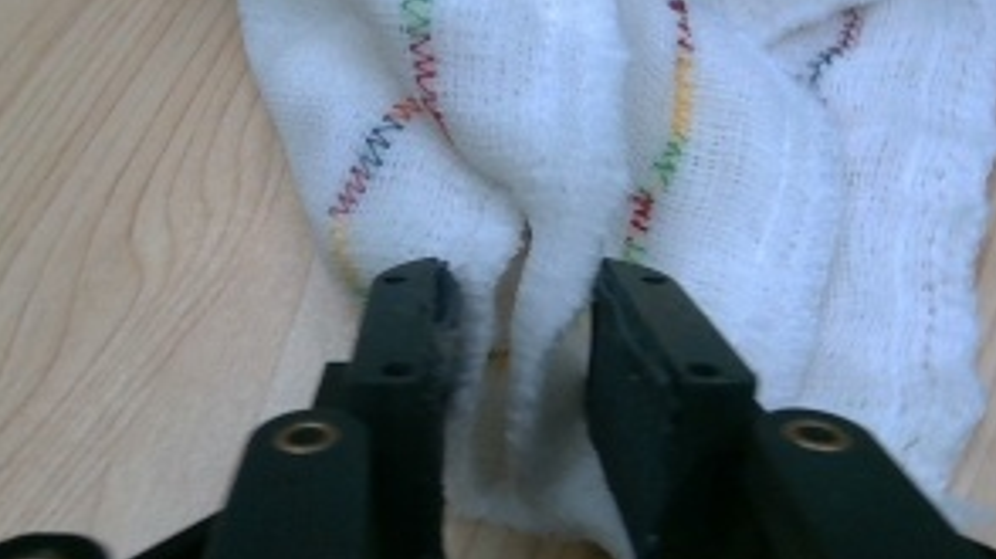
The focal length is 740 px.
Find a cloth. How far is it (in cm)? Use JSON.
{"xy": [692, 106], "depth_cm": 11.0}
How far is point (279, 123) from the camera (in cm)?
13.4
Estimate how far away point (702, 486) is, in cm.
7.6
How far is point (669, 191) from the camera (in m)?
0.11
